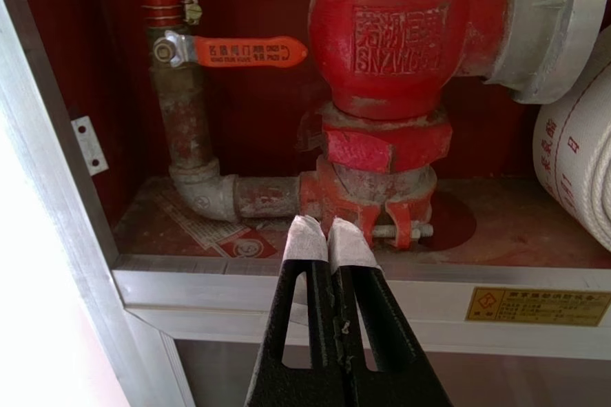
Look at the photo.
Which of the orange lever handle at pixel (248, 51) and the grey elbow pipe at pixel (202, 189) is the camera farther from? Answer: The grey elbow pipe.
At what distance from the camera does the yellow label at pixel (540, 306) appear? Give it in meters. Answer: 0.313 meters.
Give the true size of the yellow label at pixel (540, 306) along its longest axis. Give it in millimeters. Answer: 92 millimeters.
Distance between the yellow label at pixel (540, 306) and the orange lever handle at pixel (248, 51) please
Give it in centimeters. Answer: 26.1 centimeters.
